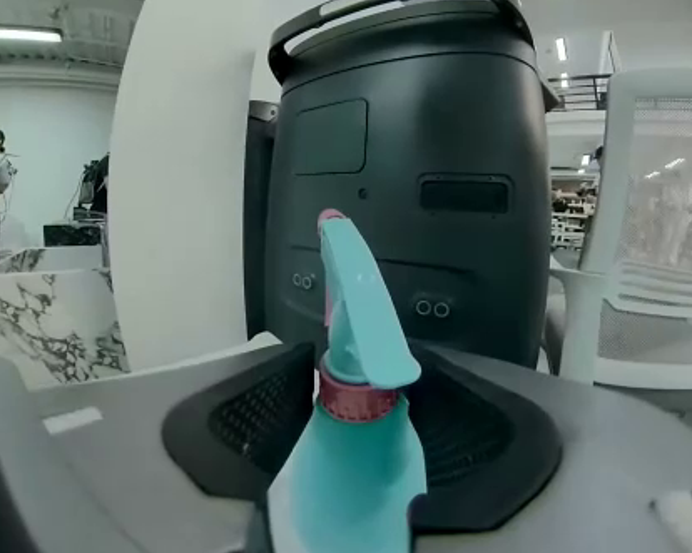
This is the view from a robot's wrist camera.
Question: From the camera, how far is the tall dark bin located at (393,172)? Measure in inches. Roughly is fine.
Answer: Roughly 13 inches.

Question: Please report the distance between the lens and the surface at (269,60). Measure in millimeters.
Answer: Roughly 379 millimeters.

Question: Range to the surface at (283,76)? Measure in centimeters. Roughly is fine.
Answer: Roughly 43 centimeters.

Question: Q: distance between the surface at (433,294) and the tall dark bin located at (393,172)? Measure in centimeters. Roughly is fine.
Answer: Roughly 18 centimeters.

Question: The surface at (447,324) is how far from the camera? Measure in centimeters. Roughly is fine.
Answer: Roughly 35 centimeters.

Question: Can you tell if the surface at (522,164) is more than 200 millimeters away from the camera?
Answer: Yep.

